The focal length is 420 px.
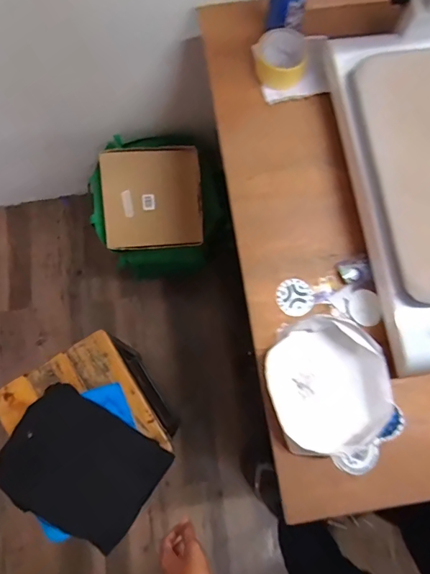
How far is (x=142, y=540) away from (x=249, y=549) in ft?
1.076

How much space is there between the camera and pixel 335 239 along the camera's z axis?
0.692 meters

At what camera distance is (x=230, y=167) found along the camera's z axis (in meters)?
0.721

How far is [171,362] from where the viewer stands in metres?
1.419

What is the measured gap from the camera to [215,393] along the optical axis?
1392mm

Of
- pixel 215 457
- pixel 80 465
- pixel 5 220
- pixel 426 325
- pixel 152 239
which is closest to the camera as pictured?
pixel 426 325

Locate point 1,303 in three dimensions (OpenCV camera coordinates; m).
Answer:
(-0.727, 0.055, 1.431)

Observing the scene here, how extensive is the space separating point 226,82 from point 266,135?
12.0 centimetres

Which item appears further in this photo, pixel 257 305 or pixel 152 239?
pixel 152 239

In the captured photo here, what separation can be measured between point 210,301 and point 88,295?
16.80 inches

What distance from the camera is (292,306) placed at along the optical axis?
65.7 centimetres

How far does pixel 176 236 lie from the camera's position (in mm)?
1149

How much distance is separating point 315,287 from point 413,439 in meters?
0.268

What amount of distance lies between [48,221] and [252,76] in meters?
1.026

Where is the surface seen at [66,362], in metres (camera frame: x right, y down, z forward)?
(-0.310, 0.157, 0.879)

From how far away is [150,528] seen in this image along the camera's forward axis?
1279 millimetres

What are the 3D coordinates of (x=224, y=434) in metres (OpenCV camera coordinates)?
(0.032, 0.481, 1.372)

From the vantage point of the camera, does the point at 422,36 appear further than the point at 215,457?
No

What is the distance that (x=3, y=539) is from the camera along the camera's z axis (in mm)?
1288

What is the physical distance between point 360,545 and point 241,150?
3.915ft

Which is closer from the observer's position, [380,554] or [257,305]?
[257,305]

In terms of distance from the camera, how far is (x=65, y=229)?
60.19 inches

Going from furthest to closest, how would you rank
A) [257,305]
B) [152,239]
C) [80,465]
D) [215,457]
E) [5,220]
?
1. [5,220]
2. [215,457]
3. [152,239]
4. [80,465]
5. [257,305]
